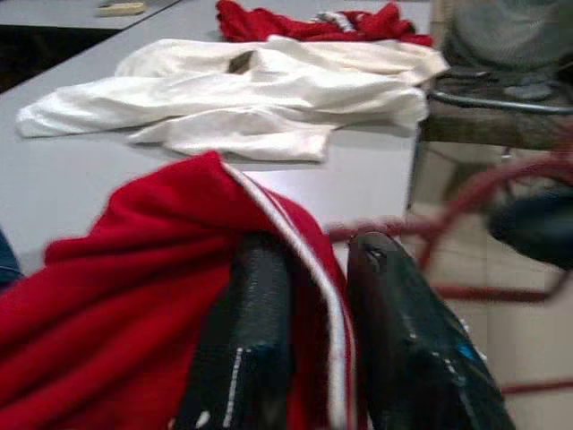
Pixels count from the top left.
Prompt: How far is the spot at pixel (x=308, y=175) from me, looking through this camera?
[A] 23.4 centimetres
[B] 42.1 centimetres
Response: B

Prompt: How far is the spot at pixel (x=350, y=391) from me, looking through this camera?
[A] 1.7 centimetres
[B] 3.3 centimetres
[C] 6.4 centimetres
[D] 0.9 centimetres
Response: C

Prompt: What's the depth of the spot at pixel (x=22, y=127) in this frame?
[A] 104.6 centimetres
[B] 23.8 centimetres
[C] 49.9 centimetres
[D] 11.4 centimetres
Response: C

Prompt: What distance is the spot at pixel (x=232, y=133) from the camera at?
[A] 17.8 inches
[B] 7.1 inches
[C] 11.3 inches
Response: A

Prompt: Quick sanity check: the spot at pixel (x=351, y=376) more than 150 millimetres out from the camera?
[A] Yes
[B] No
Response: B

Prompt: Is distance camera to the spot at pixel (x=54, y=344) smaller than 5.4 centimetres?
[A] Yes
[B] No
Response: B

